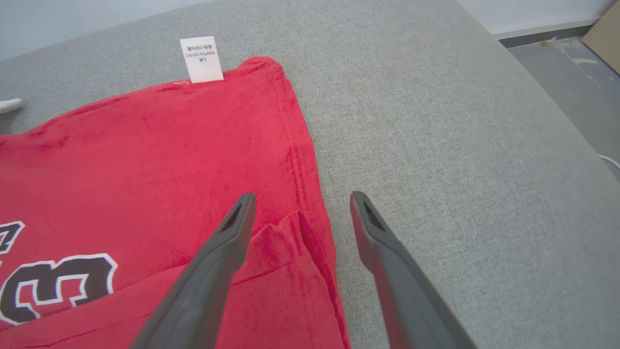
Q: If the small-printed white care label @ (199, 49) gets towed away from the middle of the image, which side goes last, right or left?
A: right
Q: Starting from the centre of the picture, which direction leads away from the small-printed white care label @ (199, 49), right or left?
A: right
